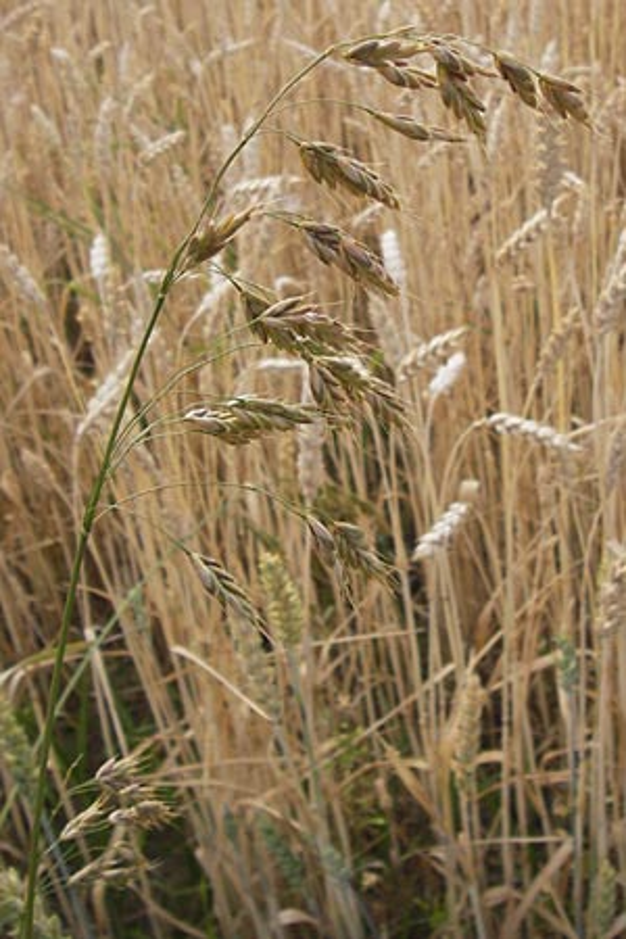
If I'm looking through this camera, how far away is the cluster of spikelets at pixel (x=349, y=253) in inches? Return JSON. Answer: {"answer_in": 13.4}
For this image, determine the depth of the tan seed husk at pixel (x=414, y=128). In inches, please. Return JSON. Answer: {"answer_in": 13.3}
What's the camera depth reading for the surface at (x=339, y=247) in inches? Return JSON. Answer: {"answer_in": 13.4}
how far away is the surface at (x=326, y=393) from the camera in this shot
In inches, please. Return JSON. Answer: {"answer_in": 13.7}
